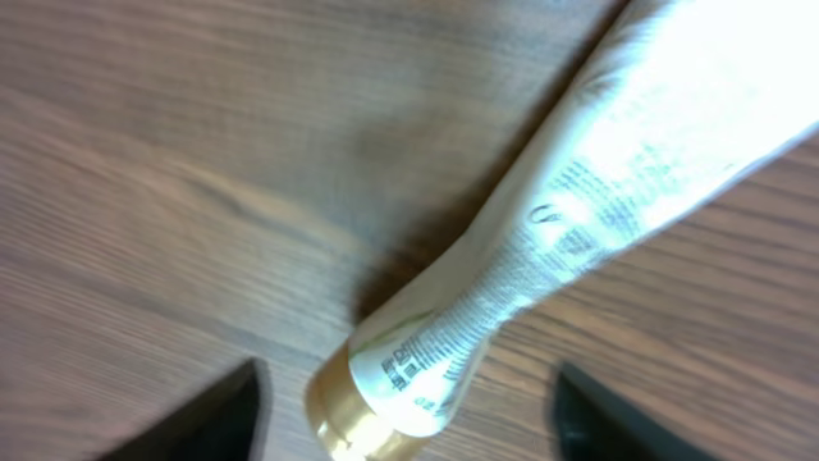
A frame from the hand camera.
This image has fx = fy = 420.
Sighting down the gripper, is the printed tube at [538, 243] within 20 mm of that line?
No

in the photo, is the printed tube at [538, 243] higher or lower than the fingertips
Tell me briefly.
The printed tube at [538, 243] is higher in the photo.

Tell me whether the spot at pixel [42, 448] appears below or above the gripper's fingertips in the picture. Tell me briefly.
In the picture, the spot at pixel [42, 448] is below the gripper's fingertips.

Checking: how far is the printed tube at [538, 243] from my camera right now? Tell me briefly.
Maybe 127 mm.

